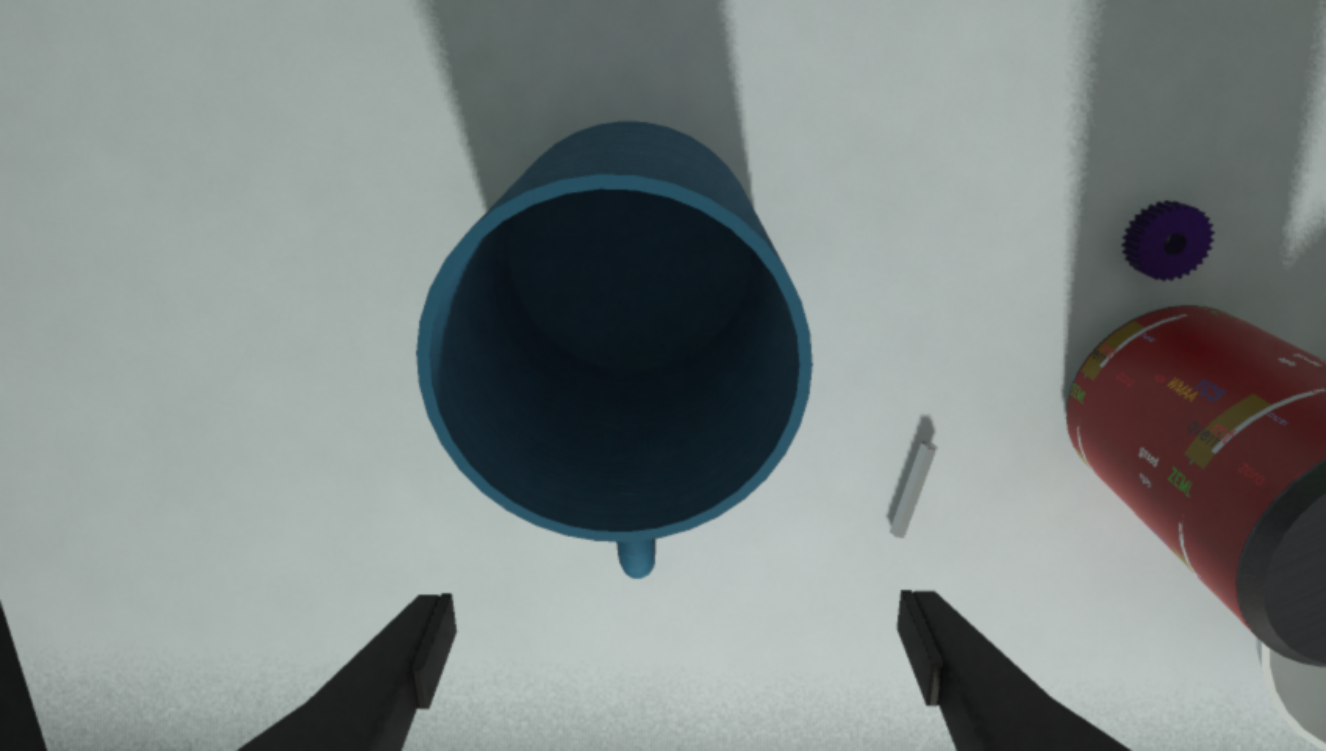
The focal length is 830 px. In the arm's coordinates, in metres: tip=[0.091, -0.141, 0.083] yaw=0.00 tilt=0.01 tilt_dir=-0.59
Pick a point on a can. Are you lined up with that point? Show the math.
Can: at (1218, 460)
Going straight down, the gripper lands at: (667, 294)
Gap right in the image: about 0.154 m
Gap up in the image: about -0.028 m
Image right, in the arm's axes = (cos(yaw), sin(yaw)) = (cos(0.00), sin(0.00)) = (1.000, 0.000)
Image up, in the arm's axes = (-sin(yaw), cos(yaw)) = (0.000, 1.000)
Move = gap right * image right + gap up * image up = 0.154 * (1.000, 0.000) + (-0.028) * (0.000, 1.000) = (0.154, -0.028) m
Goal = tip + move = (0.091, -0.141) + (0.154, -0.028) = (0.245, -0.169) m
Length of the move = sqrt(0.154^2 + (-0.028)^2) = 0.157 m
Lined up (within 0.02 m)? 0.157 >= 0.02, so no
